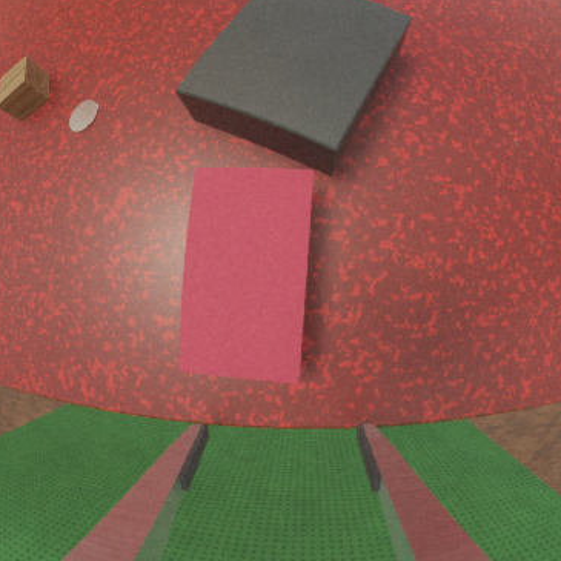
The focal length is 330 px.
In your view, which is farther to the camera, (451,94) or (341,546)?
(341,546)

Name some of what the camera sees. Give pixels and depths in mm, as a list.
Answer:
- coin (83,116): 143 mm
- cube (23,89): 128 mm
- box (295,69): 107 mm
- block (246,272): 112 mm

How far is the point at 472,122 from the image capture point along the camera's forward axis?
12.8cm

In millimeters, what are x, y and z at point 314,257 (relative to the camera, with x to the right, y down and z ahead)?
(14, -9, 132)

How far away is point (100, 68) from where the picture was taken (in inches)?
5.74

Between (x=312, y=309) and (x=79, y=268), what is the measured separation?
11.6 centimetres

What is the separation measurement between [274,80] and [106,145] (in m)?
0.094

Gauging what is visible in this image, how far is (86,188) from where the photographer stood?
0.143 m

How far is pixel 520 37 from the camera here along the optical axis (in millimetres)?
126

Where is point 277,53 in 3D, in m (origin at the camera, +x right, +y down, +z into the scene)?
(-0.003, -0.090, 0.108)

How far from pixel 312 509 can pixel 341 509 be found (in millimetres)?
55

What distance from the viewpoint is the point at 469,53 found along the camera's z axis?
0.421 feet

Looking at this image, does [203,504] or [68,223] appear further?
[203,504]

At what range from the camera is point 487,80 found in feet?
0.417

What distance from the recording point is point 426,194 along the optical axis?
5.07 inches

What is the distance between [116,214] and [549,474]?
1762 millimetres

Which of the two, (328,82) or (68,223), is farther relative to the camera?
(68,223)

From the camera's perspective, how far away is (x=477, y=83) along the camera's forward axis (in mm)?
128
